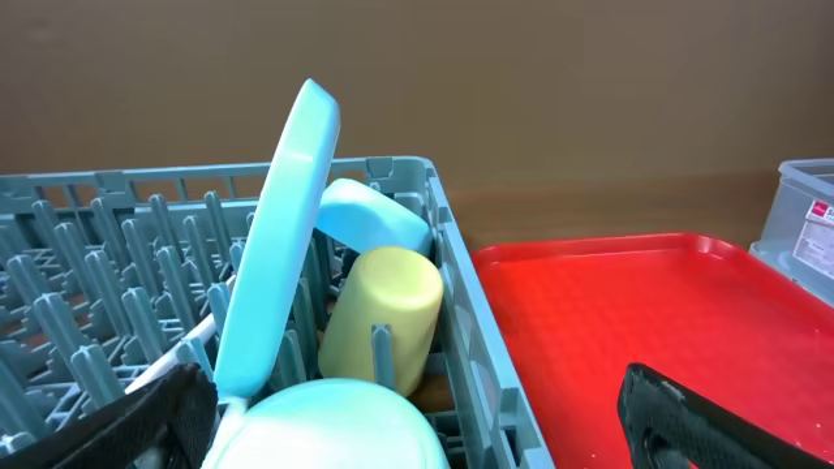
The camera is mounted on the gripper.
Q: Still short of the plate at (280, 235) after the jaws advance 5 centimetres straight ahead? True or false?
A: true
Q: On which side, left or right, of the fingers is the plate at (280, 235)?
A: left
